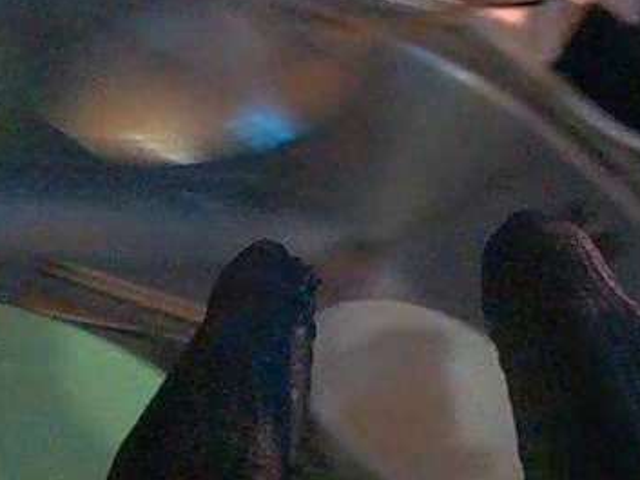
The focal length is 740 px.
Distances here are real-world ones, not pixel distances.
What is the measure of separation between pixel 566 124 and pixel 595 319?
17.45 inches

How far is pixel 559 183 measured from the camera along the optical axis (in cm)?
46.5

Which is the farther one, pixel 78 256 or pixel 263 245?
pixel 78 256

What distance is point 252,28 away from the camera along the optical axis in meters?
0.44

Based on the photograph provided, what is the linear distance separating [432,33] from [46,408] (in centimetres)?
34.6

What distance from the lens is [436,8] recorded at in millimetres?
560

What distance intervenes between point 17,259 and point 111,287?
0.177 feet

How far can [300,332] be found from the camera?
0.278ft

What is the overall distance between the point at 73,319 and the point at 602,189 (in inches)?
12.60

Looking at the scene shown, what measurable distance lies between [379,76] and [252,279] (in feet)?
1.39

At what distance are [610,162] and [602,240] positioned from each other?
0.06 meters

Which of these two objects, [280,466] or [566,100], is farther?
[566,100]

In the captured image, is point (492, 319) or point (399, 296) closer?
point (492, 319)

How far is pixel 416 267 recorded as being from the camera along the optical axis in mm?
530

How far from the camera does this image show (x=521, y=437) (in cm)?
8.3

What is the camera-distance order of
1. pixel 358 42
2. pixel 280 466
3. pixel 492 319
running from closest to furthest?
1. pixel 280 466
2. pixel 492 319
3. pixel 358 42

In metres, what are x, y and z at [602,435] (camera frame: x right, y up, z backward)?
(0.025, -0.017, -0.065)

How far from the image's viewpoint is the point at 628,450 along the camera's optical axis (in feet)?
0.20

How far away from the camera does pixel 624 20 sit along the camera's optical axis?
0.50 metres

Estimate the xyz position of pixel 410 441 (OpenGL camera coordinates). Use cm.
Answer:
(5.1, -11.4, -41.6)

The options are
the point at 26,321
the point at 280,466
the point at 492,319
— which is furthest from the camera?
the point at 26,321

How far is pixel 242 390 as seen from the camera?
70 mm

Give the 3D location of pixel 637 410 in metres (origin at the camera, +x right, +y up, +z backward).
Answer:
(0.028, -0.015, -0.063)
